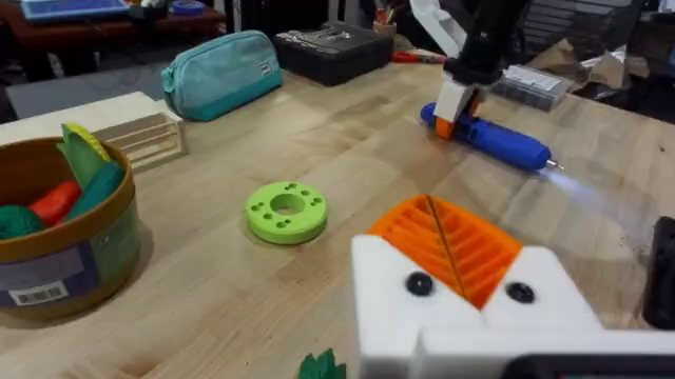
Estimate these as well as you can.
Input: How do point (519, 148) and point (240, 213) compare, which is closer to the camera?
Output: point (240, 213)
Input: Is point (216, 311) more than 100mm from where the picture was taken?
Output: Yes
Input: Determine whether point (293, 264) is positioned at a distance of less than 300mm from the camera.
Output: No
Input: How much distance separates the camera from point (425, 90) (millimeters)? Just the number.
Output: 778
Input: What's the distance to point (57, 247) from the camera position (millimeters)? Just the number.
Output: 261
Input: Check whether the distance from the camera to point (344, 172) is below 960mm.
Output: Yes
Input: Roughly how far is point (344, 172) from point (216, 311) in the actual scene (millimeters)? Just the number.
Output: 254
